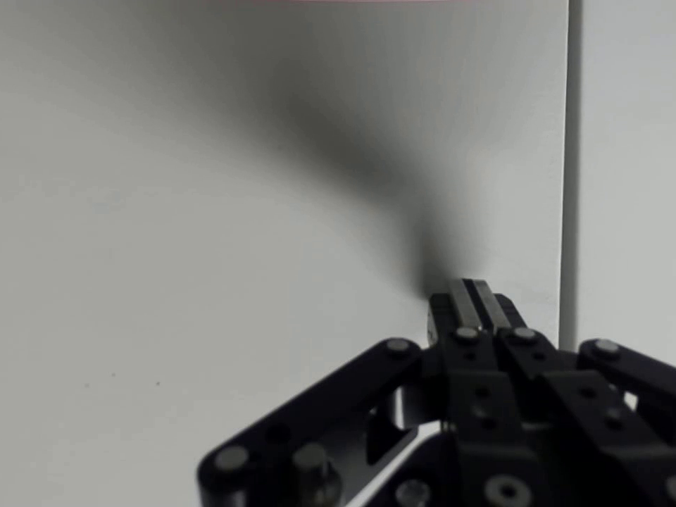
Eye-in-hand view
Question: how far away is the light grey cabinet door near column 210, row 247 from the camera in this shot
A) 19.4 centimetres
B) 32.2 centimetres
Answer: A) 19.4 centimetres

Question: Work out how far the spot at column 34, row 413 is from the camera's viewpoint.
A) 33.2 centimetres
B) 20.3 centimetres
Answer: B) 20.3 centimetres

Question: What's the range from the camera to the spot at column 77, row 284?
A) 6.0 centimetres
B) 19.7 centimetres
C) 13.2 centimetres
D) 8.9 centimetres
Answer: B) 19.7 centimetres

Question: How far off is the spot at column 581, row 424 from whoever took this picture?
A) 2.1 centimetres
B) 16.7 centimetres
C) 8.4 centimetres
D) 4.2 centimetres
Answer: C) 8.4 centimetres

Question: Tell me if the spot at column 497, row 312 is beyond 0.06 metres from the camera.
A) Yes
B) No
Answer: A) Yes

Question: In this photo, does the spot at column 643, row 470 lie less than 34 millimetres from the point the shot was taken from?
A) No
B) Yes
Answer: A) No

